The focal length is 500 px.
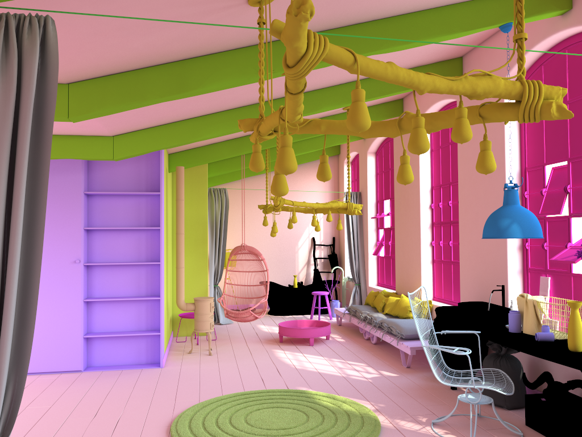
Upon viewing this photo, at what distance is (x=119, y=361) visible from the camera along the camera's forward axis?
6.85 meters

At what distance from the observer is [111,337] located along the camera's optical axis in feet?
22.5

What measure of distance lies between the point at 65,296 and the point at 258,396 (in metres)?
2.97

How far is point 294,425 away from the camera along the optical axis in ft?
14.7

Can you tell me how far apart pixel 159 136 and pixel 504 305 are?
14.2 feet

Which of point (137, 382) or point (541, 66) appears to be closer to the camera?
point (541, 66)

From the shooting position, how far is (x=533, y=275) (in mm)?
5655

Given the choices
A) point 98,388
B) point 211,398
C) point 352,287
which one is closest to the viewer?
point 211,398

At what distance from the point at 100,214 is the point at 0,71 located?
480cm

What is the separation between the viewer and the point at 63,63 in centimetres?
355

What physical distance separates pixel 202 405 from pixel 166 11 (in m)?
3.65

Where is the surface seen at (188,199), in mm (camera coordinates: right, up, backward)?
(-1822, 444, -9002)

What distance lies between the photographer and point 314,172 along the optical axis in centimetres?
1276

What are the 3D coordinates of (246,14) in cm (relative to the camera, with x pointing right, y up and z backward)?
(-32, 148, -357)

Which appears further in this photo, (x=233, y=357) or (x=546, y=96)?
(x=233, y=357)

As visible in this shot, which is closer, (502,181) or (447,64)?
(502,181)

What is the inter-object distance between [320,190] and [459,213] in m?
6.18

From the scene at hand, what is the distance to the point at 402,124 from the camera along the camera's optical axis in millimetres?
3007

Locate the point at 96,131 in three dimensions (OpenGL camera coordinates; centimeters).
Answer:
(-219, 104, -568)

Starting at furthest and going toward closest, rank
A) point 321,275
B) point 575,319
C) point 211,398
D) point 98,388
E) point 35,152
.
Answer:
1. point 321,275
2. point 98,388
3. point 211,398
4. point 575,319
5. point 35,152

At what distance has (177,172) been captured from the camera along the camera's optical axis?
758 cm

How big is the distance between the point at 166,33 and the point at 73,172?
369cm

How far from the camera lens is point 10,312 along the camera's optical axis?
2.19 meters
